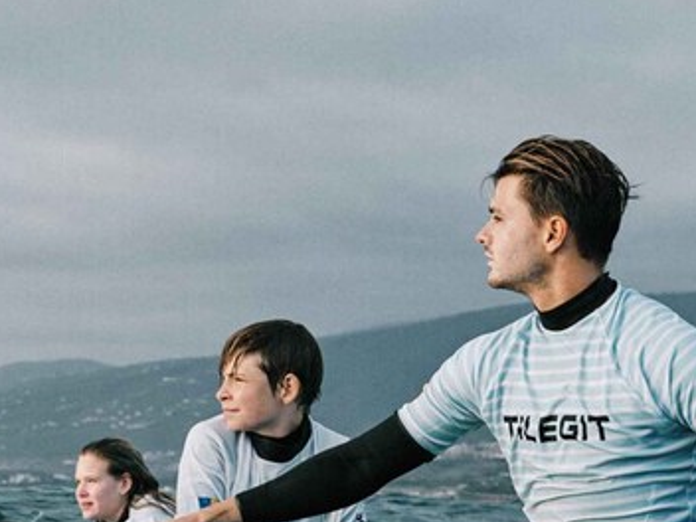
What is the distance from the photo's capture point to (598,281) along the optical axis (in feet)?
18.1

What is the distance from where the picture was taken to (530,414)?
5.51m

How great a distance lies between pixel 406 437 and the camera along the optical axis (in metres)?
5.79

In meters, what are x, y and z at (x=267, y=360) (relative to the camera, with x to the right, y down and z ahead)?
(-0.42, 0.52, 7.86)

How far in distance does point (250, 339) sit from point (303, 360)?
1.04ft

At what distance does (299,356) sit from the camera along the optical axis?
313 inches

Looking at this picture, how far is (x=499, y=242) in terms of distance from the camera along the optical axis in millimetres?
5538

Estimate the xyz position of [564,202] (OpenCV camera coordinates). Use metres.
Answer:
(0.80, -0.21, 5.49)

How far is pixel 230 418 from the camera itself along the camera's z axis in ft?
26.0

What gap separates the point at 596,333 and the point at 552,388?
262 millimetres

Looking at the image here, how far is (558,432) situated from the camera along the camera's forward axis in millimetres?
5435

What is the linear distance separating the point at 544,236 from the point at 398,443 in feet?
3.28

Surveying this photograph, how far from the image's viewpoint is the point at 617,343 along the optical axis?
5327 mm

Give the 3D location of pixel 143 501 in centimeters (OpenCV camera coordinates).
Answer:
(-122, 143, 895)

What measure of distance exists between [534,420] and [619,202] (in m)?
0.88

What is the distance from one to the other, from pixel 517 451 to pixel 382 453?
0.53 meters

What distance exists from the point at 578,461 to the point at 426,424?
0.63 m

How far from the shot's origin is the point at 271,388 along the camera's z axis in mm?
7909
